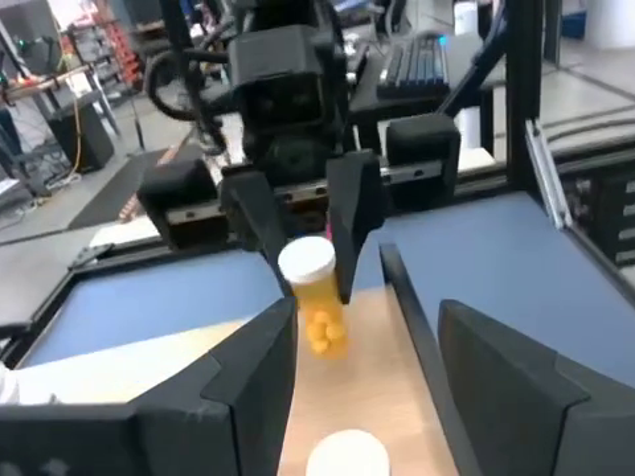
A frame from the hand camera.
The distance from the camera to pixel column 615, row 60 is 140 inches.
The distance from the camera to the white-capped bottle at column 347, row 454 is 5 inches.
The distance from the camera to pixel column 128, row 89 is 188 inches.
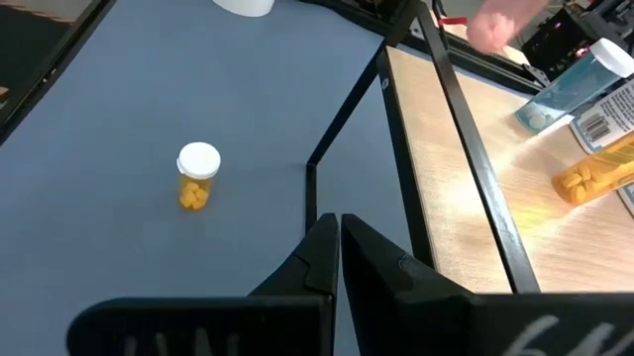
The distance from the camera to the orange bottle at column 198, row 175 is 8 inches.
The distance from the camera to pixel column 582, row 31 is 108 inches.
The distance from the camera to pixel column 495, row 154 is 8 inches.
